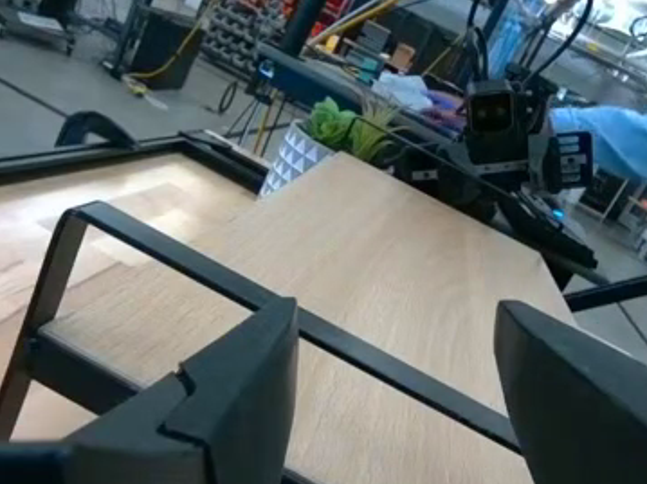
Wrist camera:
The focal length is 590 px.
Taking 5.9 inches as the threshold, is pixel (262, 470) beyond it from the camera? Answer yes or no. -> no
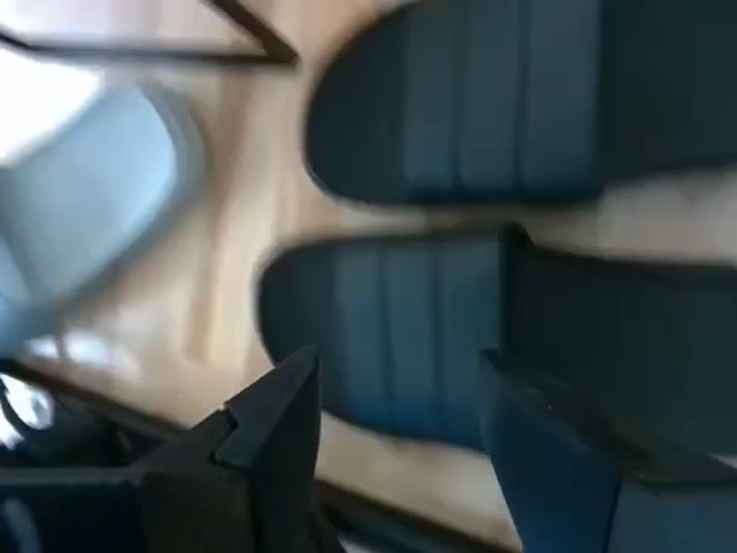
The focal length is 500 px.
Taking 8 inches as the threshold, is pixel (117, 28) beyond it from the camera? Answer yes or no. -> yes
